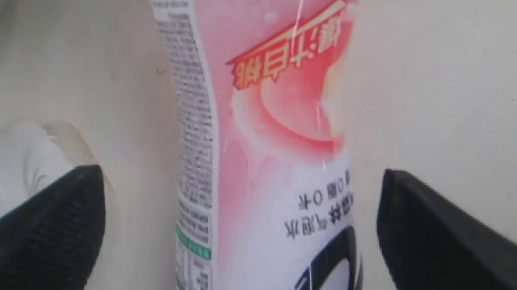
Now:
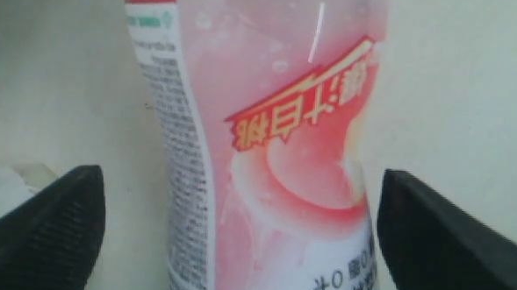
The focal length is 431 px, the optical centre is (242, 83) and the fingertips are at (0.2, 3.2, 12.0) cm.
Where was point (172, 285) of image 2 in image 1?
[182, 210]
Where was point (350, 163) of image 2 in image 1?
[329, 102]
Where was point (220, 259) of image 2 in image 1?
[223, 181]
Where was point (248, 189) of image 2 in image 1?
[245, 121]
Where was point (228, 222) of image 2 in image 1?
[229, 150]
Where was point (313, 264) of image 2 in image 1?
[298, 183]
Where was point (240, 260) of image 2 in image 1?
[238, 181]
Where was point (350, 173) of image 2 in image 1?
[329, 110]
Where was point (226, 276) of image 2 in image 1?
[228, 194]
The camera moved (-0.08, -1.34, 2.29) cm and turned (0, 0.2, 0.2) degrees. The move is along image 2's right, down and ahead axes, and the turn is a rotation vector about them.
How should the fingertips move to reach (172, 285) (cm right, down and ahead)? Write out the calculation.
Same point in image 1: (182, 210)
Lens distortion: small
Corrected for the turn = (182, 210) rotated by (0, -0.2, -0.2) degrees = (181, 210)
Shift in y = 210 − 285 = -75 px
Pixels from centre = 210 − 83 = 127 px
Depth = (focal length × move down − pixels from centre × move ahead) / shift = (431 × (-1.34) − 127 × 2.29) / (-75) = (-577.54 − 290.83) / (-75) = -868.37 / (-75) = 11.6 cm
Right of the camera = (x − centre x) × depth / focal length = (172 − 242) × 11.6 / 431 = -1.9 cm
Down from the camera = (y − centre y) × depth / focal length = (285 − 83) × 11.6 / 431 = 5.4 cm
From the fingertips = (right, down, depth) − fingertips = (-1.9, 5.4, 11.6) − (0.2, 3.2, 12.0) = (-2.1, 2.2, -0.4) cm
Between the fingers? no
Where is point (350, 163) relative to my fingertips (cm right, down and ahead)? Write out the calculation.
Same point in image 1: (329, 102)
Lens distortion: small
Corrected for the turn = (329, 102) rotated by (0, -0.2, -0.2) degrees = (328, 102)
Shift in y = 102 − 163 = -61 px
Pixels from centre = 102 − 83 = 19 px
Depth = (focal length × move down − pixels from centre × move ahead) / shift = (431 × (-1.34) − 19 × 2.29) / (-61) = (-577.54 − 43.51) / (-61) = -621.05 / (-61) = 10.2 cm
Right of the camera = (x − centre x) × depth / focal length = (350 − 242) × 10.2 / 431 = 2.6 cm
Down from the camera = (y − centre y) × depth / focal length = (163 − 83) × 10.2 / 431 = 1.9 cm
From the fingertips = (right, down, depth) − fingertips = (2.6, 1.9, 10.2) − (0.2, 3.2, 12.0) = (2.4, -1.3, -1.8) cm
Between the fingers? no
